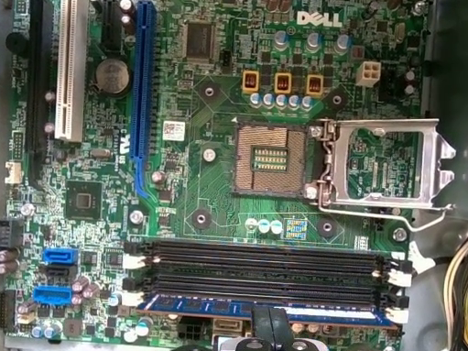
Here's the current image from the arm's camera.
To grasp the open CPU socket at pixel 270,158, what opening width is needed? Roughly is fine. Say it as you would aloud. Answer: four centimetres
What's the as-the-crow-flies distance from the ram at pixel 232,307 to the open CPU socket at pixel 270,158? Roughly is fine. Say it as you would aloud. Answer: nine centimetres
